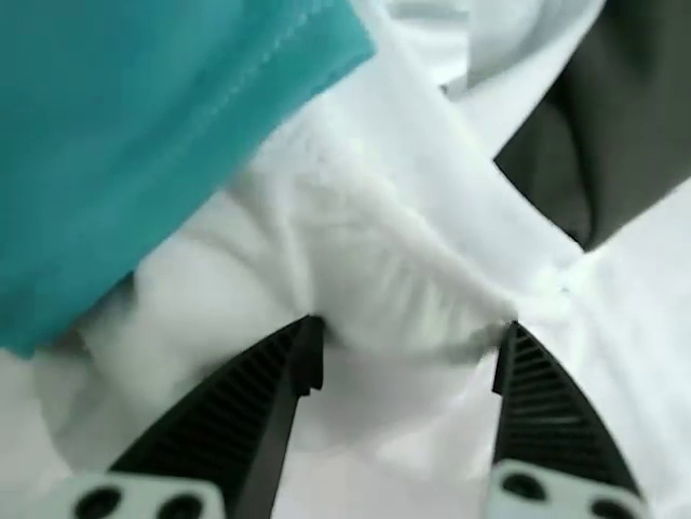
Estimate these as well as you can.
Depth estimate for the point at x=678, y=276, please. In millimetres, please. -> Depth: 148 millimetres.
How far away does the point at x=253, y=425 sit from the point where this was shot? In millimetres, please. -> The camera is 100 millimetres from the point at x=253, y=425.
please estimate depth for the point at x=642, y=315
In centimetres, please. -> Approximately 15.2 centimetres.
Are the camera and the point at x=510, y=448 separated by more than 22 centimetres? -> No
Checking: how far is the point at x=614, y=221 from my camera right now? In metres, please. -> Roughly 0.139 metres.
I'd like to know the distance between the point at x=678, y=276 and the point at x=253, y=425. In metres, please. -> Around 0.132 metres.
